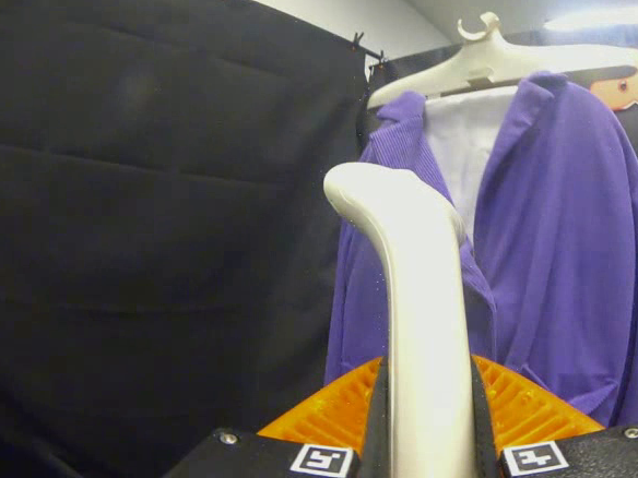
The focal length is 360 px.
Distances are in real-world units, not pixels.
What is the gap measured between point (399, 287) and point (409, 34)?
9.492ft

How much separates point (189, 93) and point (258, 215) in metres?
0.427

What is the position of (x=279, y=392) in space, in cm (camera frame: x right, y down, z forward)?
(-14.5, 50.1, 94.9)

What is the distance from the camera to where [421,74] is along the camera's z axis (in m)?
0.468

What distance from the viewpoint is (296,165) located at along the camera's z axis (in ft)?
3.469

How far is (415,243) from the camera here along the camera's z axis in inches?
5.48

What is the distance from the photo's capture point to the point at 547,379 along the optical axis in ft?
0.840

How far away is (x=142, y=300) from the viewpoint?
0.778 meters

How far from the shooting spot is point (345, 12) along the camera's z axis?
179.7cm

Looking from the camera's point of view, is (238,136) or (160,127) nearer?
(160,127)

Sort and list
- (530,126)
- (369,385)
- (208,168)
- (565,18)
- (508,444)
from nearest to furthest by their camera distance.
(508,444) → (369,385) → (530,126) → (208,168) → (565,18)

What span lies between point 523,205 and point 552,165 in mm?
54

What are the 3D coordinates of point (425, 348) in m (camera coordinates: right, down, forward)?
(0.034, 0.044, 0.114)

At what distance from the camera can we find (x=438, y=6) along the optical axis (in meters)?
2.265

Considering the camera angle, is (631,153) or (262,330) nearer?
(631,153)

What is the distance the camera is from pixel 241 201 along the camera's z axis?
0.947 m

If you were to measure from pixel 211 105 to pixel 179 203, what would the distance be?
31.6 centimetres

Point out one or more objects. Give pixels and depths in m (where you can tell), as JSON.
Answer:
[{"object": "pale hanger", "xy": [498, 64]}, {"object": "white inner shirt", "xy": [469, 146], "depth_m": 0.372}, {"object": "white garment steamer", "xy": [422, 321], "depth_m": 0.120}, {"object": "purple garment", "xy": [569, 255], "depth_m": 0.264}]
